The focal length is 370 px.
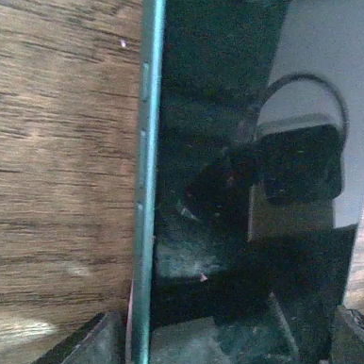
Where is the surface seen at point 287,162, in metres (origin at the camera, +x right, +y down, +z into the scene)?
(0.027, -0.005, 0.093)

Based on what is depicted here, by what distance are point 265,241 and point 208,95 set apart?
4.1 cm

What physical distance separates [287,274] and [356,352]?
0.032m

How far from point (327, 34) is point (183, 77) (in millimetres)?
42

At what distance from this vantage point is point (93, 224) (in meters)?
0.090

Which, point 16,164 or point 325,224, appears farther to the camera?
point 325,224

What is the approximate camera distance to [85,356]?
0.072 meters

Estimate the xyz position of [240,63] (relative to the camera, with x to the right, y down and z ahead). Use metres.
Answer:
(0.013, -0.026, 0.082)

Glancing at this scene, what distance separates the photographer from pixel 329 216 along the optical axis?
10.6 centimetres

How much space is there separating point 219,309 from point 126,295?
2.5cm

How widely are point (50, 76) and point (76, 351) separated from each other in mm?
54

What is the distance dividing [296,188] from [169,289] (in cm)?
4.2

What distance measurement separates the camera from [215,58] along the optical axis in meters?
0.079

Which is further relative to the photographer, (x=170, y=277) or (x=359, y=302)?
(x=359, y=302)

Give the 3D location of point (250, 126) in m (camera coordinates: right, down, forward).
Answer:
(0.016, -0.013, 0.086)

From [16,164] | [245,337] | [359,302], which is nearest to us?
[16,164]

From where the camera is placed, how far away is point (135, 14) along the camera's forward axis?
85mm

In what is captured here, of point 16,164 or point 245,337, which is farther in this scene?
point 245,337

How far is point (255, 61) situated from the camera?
0.272 ft

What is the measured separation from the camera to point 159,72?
7.5 cm

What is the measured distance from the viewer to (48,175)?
3.27 inches

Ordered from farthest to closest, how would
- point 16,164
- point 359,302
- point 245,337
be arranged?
point 359,302, point 245,337, point 16,164

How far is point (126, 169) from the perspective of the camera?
91 mm
